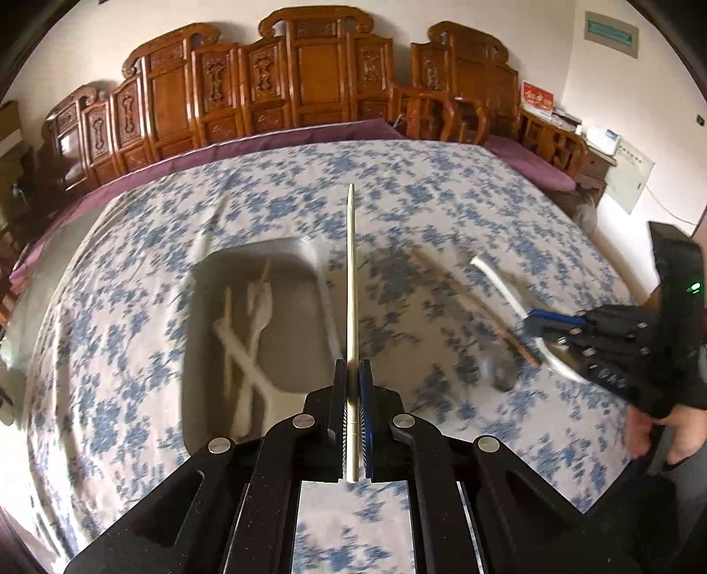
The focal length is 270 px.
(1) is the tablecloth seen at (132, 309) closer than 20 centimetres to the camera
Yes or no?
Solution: No
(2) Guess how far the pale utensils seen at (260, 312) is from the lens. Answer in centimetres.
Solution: 26.5 centimetres, roughly.
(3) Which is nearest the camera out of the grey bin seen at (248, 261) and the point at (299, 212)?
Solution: The grey bin seen at (248, 261) is closer.
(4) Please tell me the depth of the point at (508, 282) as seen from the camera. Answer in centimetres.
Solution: Its depth is about 30.9 centimetres.
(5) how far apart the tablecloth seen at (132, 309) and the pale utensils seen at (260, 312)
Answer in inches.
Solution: That's roughly 7.6 inches.
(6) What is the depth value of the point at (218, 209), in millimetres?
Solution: It's about 396 millimetres away.
